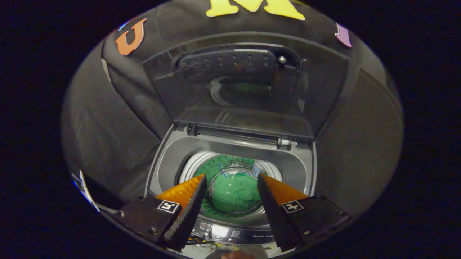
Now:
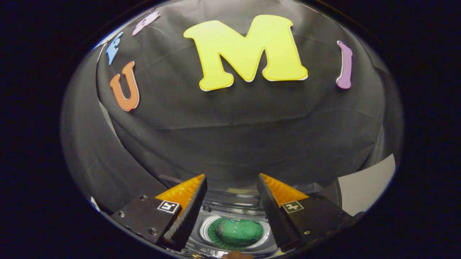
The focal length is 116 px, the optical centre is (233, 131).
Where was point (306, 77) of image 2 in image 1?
[304, 18]
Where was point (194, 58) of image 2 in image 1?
out of view
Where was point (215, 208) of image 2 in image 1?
[204, 127]
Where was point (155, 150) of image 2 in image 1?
[148, 88]
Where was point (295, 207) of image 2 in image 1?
on the gripper
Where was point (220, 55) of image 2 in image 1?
out of view
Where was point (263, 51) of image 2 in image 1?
out of view
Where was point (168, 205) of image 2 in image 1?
on the gripper
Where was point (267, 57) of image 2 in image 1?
out of view
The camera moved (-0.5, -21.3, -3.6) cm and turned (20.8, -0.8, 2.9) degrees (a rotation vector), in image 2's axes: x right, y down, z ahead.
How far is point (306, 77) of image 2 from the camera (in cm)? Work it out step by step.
Match in image 1: (304, 18)
Lens distortion: too large to triangulate
Estimated depth ≈ 30.4 cm
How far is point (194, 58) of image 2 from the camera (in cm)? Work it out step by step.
Match in image 1: out of view, so can't triangulate
Estimated depth ≈ 30.0 cm
